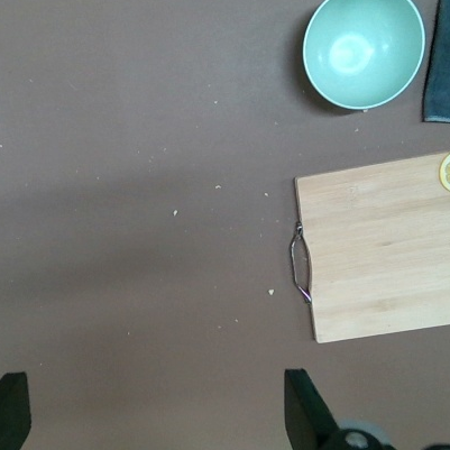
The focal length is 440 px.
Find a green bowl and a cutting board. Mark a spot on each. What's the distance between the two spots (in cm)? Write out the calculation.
Green bowl: pixel (365, 38), depth ≈ 51.3 cm
Cutting board: pixel (400, 246), depth ≈ 57.0 cm
Difference in the image plane ≈ 26.0 cm
Depth difference = 57.0 − 51.3 = 5.7 cm
Total distance = √(difference in the image plane² + depth difference²) = √(26.0² + 5.7²) = 26.6 cm
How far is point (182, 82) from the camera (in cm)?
54.5
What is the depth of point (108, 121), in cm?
55.9
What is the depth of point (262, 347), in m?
0.623
